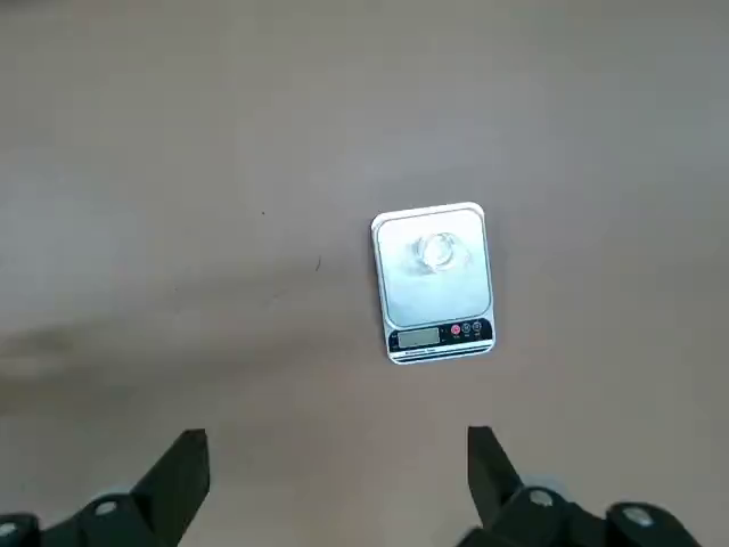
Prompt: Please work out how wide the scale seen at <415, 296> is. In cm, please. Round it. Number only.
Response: 14

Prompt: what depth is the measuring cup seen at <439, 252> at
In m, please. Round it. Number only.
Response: 0.56

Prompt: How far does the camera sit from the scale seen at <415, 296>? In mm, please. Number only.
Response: 572

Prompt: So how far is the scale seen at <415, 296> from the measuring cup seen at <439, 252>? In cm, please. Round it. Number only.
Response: 6

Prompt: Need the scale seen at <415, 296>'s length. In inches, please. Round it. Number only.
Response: 8

